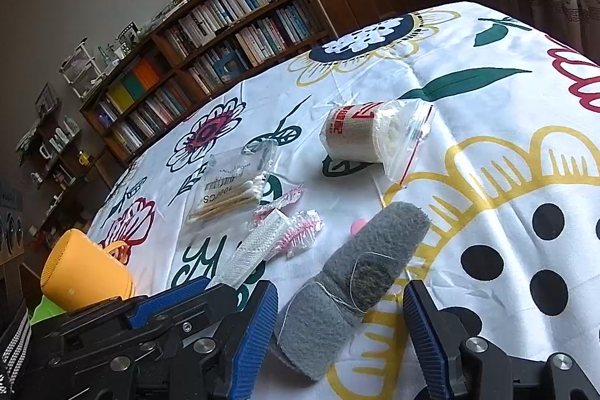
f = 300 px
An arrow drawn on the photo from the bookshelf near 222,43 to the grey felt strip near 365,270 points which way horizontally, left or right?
right
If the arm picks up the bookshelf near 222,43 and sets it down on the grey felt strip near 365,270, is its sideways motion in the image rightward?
yes
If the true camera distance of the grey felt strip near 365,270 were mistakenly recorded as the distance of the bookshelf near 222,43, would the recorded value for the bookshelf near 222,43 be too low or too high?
too low
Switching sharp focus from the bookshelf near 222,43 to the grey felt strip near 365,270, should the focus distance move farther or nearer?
nearer
